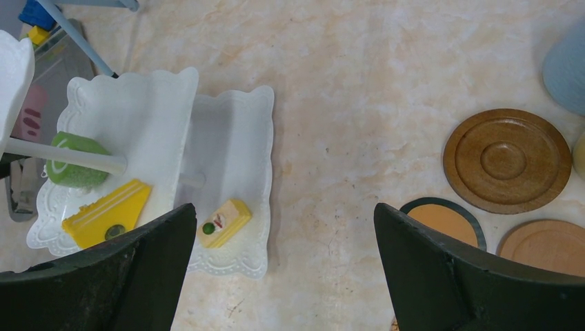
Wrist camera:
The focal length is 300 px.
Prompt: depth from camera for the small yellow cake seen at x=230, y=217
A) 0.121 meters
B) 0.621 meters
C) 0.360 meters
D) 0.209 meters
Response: C)

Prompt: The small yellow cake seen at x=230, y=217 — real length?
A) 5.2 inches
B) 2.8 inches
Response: B)

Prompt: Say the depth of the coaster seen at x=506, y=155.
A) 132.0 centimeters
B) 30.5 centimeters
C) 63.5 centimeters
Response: B)

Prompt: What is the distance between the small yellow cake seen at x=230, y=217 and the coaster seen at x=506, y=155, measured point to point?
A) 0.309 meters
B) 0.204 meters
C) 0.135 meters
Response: A)

